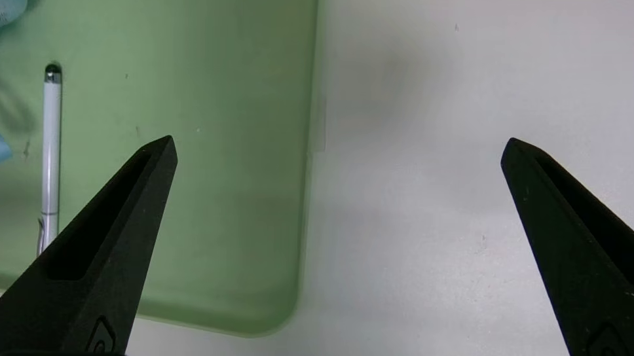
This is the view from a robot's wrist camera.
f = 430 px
A string stretched from pixel <522, 21> to pixel <314, 237> would measure 156mm.
The image puts pixel <314, 237> at a depth of 247mm.
The extra depth of pixel <78, 202> over pixel <517, 127> is 45mm.
From where the picture was taken, pixel <431, 257> is about 239mm away.
The distance between the camera and pixel <318, 290> comes out to 253mm.
From where the picture was taken, pixel <566, 53> is about 211mm away.
Pixel <522, 21> lies at roughly 211mm from the camera.
